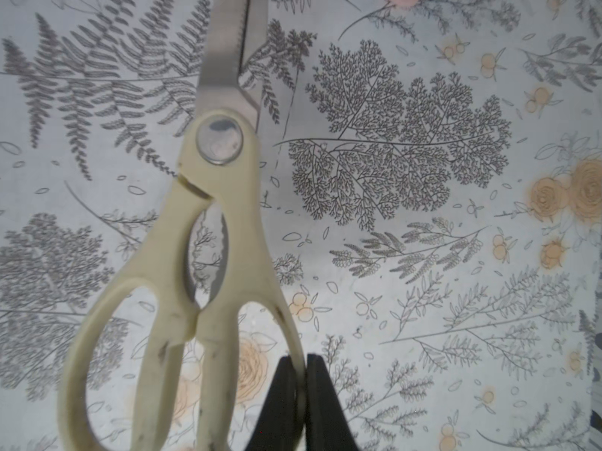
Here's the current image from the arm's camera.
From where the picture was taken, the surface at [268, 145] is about 6 inches away.
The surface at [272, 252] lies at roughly 6 inches from the camera.
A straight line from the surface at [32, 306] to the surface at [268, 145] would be 6 inches long.
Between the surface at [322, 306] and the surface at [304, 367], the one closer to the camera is the surface at [304, 367].
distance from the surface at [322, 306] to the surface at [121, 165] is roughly 5 inches
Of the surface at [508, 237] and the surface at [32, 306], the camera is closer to the surface at [32, 306].
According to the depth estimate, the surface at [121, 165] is 5 inches from the camera.
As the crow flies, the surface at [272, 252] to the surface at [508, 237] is 7 inches.
